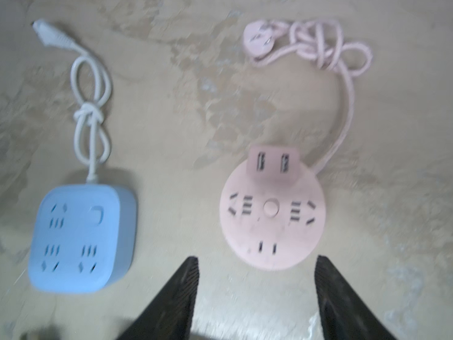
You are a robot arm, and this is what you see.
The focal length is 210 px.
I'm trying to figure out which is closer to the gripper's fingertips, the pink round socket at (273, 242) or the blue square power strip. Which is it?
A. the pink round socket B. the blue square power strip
A.
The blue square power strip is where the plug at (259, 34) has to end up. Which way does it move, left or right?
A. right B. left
B.
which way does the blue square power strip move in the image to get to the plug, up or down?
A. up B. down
A.
